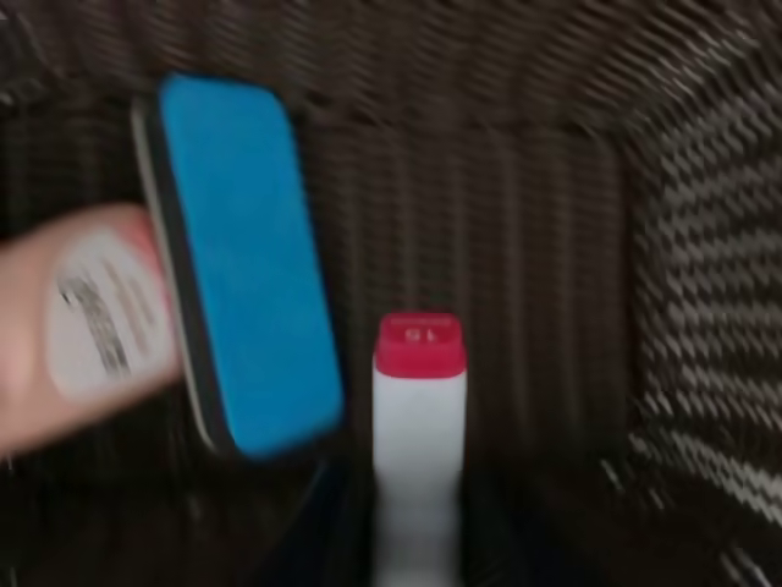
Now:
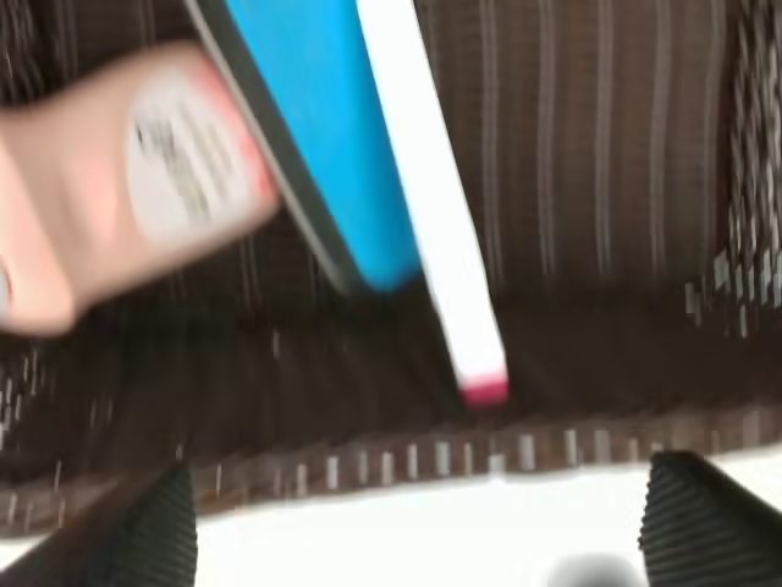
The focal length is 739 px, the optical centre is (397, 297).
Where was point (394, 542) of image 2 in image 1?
out of view
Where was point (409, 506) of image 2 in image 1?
out of view
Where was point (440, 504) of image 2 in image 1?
out of view
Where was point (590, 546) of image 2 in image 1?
out of view
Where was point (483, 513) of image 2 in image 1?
out of view
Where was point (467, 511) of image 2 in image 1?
out of view
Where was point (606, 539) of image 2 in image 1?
out of view
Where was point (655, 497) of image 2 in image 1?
on the gripper
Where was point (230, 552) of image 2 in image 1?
out of view
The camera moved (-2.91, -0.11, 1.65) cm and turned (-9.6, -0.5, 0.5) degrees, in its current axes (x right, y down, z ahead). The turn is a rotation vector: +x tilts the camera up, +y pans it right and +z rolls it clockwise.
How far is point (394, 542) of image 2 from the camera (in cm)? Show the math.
In image 1: out of view, so can't triangulate
Estimated depth ≈ 25.8 cm
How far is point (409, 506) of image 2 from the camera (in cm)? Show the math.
In image 1: out of view, so can't triangulate
Estimated depth ≈ 25.7 cm
